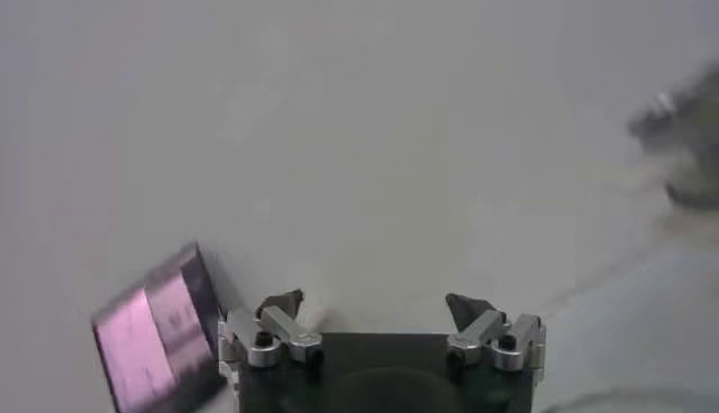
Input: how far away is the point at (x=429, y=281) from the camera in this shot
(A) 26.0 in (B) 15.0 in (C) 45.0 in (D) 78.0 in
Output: (A) 26.0 in
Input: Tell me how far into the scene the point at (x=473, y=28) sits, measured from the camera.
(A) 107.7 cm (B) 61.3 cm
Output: (B) 61.3 cm
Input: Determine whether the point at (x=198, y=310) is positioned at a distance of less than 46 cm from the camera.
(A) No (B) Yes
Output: (A) No
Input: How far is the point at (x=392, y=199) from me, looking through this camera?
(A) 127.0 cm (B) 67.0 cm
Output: (B) 67.0 cm
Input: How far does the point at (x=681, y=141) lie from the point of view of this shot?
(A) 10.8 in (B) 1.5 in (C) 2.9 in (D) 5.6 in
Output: (A) 10.8 in
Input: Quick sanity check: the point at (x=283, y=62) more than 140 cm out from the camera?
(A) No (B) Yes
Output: (A) No
